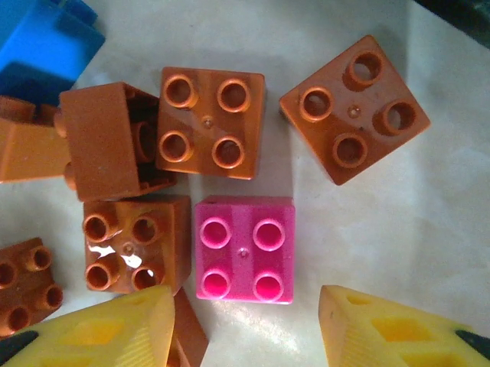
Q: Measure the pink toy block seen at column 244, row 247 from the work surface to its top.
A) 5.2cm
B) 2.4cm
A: B
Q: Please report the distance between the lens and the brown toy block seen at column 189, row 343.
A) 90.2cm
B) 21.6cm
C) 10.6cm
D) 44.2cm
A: C
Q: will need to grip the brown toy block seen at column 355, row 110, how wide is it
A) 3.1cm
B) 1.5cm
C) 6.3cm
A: A
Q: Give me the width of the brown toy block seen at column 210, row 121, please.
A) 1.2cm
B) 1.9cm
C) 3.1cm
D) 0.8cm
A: C
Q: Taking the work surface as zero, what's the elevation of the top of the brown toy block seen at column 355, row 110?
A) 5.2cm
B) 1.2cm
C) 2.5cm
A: C
